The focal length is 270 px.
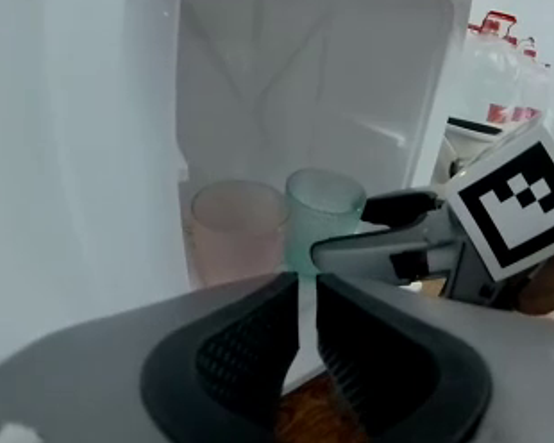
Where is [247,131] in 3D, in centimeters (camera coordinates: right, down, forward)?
(-3.6, -10.4, 30.1)

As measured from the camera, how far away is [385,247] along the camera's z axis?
176 millimetres

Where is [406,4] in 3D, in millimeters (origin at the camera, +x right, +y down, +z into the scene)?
(124, -203, 182)

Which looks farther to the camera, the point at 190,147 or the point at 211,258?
the point at 190,147

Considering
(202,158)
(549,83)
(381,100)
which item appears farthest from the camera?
(549,83)

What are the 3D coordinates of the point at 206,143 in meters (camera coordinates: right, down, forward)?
(-0.079, -0.083, 0.285)

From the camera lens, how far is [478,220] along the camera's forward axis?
124 mm

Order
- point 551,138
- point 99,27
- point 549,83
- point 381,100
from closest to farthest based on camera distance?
1. point 99,27
2. point 551,138
3. point 381,100
4. point 549,83

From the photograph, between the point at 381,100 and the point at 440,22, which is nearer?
the point at 440,22

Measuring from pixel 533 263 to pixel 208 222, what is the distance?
0.217 m

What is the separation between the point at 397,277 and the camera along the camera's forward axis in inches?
7.16

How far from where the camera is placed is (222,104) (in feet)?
0.878

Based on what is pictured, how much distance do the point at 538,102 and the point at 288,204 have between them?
1360mm

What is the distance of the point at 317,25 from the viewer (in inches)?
10.04

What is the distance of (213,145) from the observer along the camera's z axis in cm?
29.1

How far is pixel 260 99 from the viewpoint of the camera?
0.285m

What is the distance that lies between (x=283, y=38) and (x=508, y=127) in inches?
35.31

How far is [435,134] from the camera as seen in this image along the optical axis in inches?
9.26

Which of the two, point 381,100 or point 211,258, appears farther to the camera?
point 381,100

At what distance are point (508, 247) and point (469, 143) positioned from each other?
49.2cm

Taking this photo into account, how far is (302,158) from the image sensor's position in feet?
1.193

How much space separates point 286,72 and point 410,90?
14.4cm

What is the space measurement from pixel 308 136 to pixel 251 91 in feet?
0.351
